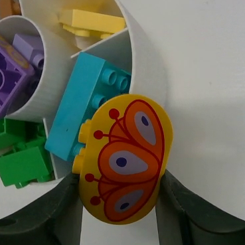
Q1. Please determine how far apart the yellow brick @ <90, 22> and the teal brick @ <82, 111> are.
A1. 7.0 cm

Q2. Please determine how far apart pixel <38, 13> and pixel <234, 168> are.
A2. 19.3 cm

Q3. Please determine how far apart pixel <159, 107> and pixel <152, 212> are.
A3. 13.8 cm

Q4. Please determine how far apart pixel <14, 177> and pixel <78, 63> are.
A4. 9.2 cm

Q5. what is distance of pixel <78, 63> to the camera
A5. 16.1 cm

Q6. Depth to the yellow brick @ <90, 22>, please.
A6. 18.5 cm

